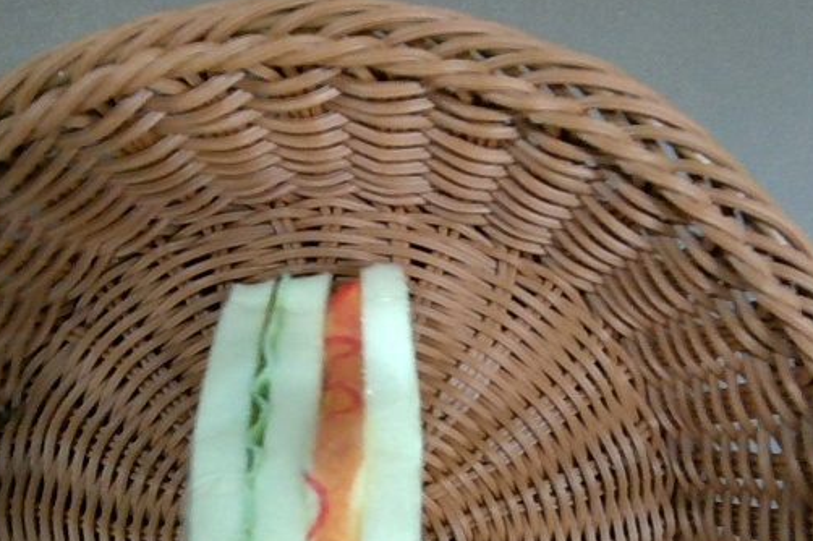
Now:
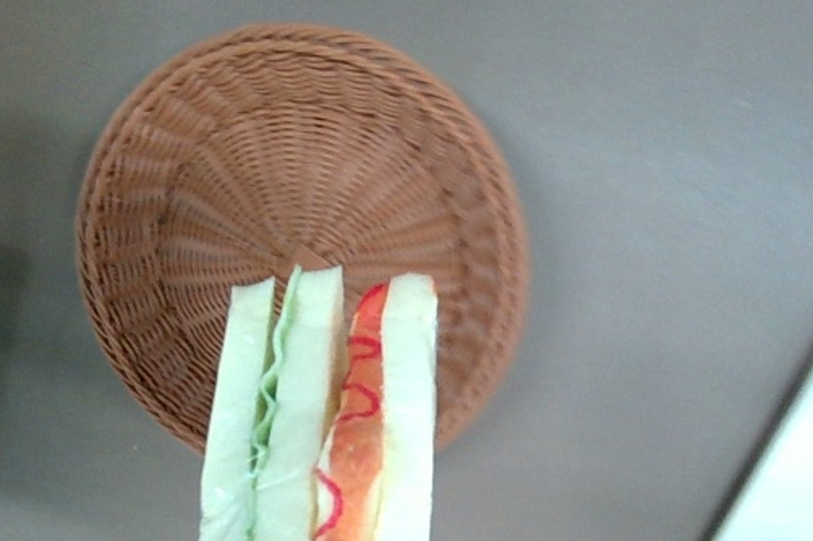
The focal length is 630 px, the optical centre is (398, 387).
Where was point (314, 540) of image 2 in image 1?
moved
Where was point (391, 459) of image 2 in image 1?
moved
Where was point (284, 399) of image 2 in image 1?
moved
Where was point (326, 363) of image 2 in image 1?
moved
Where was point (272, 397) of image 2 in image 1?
moved
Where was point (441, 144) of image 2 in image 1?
[718, 355]
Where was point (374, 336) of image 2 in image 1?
moved
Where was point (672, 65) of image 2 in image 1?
out of view
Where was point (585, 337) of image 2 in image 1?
out of view
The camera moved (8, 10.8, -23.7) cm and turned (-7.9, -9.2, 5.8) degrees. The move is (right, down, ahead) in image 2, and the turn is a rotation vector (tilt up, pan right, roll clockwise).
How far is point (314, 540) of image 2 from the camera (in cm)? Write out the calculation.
Same point in image 1: it moved, so can't triangulate
Depth ≈ 11.3 cm
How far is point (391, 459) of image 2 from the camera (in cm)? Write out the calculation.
Same point in image 1: it moved, so can't triangulate
Depth ≈ 11.9 cm
